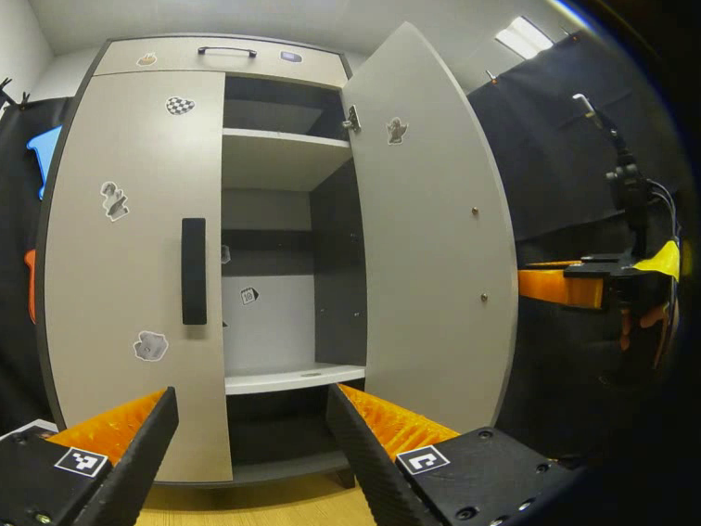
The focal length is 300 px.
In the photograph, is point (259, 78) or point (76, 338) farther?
point (259, 78)

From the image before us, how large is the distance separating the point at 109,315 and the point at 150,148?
0.261m

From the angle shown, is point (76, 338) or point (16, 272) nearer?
point (76, 338)

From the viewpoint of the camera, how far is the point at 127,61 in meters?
0.283

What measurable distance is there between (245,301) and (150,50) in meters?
0.614

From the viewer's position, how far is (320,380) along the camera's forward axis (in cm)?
41.9

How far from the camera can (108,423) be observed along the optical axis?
0.237ft

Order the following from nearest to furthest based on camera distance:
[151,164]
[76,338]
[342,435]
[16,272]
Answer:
[342,435]
[76,338]
[151,164]
[16,272]

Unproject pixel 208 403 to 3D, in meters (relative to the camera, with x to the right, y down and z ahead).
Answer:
(-0.171, 0.212, 0.314)

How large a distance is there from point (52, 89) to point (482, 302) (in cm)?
154.7

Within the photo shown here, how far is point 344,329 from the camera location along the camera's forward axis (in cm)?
52.8

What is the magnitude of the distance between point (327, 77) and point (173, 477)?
0.825 m

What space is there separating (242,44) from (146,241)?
18.54 inches

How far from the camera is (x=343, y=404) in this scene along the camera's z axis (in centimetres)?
12.7

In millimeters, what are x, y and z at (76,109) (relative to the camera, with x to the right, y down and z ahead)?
(-377, -272, 238)

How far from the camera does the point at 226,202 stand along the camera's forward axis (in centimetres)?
58.0

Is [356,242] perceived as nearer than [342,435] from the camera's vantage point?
No

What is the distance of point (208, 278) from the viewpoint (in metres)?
0.328

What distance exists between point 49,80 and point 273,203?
1.301 m

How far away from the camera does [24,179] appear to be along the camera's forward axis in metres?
0.402

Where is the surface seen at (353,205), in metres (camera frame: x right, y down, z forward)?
(0.009, -0.110, 0.498)

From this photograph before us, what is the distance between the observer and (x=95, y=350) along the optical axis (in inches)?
9.67

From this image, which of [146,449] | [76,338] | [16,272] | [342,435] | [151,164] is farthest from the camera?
[16,272]
